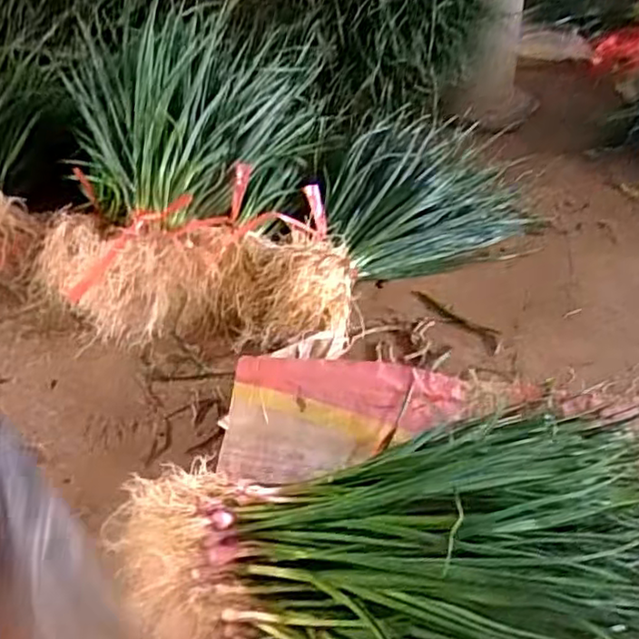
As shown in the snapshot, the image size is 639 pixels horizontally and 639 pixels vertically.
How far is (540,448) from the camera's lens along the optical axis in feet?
2.318

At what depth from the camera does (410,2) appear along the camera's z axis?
5.255 feet

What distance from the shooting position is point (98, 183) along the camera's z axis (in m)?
1.110

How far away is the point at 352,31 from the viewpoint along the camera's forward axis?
61.46 inches

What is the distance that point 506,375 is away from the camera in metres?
1.019

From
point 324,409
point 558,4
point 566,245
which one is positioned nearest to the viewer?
point 324,409

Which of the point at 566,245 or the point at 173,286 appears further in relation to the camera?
the point at 566,245

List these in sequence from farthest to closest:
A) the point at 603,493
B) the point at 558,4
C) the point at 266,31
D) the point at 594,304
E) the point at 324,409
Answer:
1. the point at 558,4
2. the point at 266,31
3. the point at 594,304
4. the point at 324,409
5. the point at 603,493

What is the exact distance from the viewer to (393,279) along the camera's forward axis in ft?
3.800

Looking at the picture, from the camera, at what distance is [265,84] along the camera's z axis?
117.5 centimetres

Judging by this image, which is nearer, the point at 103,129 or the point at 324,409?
the point at 324,409

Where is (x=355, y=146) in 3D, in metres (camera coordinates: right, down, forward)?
(0.066, -0.319, 1.239)

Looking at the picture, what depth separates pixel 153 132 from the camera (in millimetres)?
1085

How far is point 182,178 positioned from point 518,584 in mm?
735

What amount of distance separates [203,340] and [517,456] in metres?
0.483

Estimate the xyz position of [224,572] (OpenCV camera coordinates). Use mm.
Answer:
(-87, 232, 615)

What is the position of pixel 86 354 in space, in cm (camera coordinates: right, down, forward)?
(-32.9, 4.9, 94.7)

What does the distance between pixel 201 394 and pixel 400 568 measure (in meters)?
0.398

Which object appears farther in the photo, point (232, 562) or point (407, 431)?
point (407, 431)

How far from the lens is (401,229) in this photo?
1139mm

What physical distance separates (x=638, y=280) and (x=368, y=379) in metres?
0.696

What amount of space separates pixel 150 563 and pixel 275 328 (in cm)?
42.7

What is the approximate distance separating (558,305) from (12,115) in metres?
1.037
